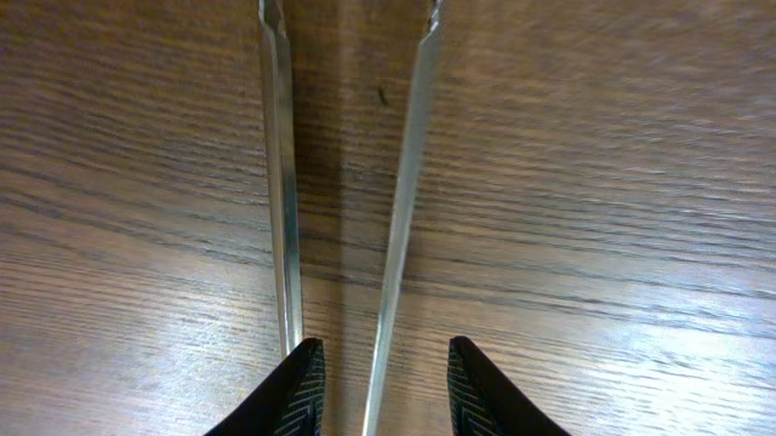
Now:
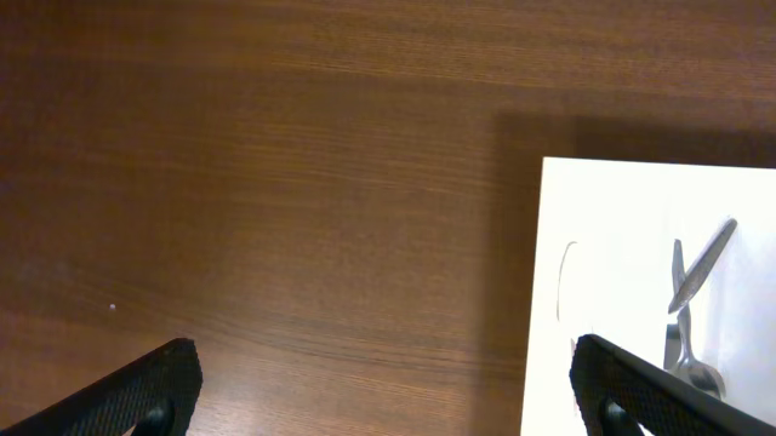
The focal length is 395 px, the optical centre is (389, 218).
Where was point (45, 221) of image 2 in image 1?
out of view
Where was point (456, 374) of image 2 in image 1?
out of view
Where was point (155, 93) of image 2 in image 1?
out of view
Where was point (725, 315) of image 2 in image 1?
out of view
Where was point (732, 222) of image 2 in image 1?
out of view
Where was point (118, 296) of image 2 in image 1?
out of view
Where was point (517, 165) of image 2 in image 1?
out of view
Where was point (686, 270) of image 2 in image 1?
out of view
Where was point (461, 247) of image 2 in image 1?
out of view
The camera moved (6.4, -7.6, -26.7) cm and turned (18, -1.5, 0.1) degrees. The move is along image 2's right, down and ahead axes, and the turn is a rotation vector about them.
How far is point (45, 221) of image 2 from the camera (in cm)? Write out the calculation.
Same point in image 1: out of view, so can't triangulate
Estimated depth ≈ 41.4 cm
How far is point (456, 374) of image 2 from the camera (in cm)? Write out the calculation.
Same point in image 1: out of view, so can't triangulate
Estimated depth ≈ 35.5 cm
